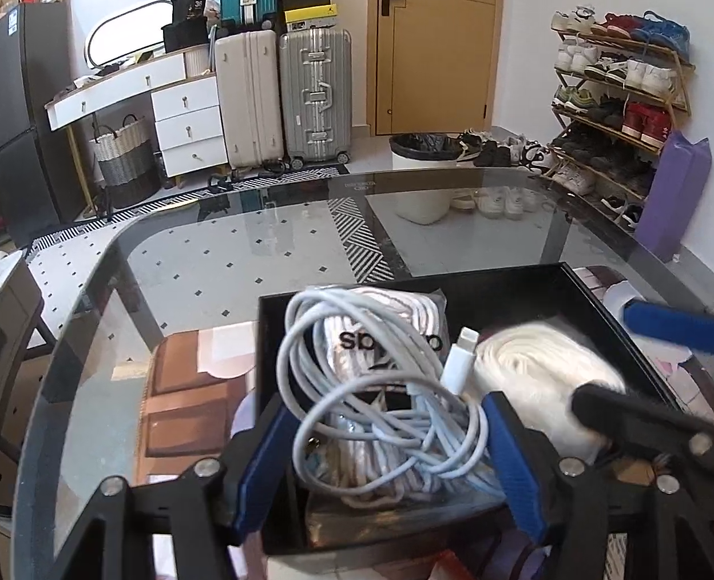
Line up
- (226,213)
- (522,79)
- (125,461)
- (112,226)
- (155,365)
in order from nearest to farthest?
(125,461) < (155,365) < (226,213) < (112,226) < (522,79)

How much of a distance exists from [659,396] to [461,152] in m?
1.109

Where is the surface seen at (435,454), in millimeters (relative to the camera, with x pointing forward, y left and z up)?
(110, -26, -57)

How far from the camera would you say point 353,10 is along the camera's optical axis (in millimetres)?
1629

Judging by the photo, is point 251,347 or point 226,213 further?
point 226,213

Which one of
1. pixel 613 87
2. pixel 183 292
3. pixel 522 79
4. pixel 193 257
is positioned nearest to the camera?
pixel 183 292

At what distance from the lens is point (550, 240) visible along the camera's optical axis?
1.227 ft

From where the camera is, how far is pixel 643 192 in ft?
3.351

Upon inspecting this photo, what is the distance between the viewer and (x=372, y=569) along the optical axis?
12.6 centimetres

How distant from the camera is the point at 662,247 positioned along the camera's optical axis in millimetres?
1003

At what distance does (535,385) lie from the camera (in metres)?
0.137

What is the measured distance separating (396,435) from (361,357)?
0.121 feet

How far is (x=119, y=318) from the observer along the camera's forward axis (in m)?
0.277

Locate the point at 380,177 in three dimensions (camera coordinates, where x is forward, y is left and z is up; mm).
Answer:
(502, -33, 168)

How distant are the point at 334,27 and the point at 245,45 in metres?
0.484

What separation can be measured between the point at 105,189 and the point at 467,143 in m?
2.066

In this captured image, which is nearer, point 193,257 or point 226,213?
point 193,257

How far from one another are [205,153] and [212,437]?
175.7cm

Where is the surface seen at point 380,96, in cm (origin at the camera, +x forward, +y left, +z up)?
(204.4, -12.4, 126.5)

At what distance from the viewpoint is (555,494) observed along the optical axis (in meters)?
0.059

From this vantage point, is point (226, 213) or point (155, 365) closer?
point (155, 365)

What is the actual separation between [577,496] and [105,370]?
12.10 inches

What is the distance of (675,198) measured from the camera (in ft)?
2.797
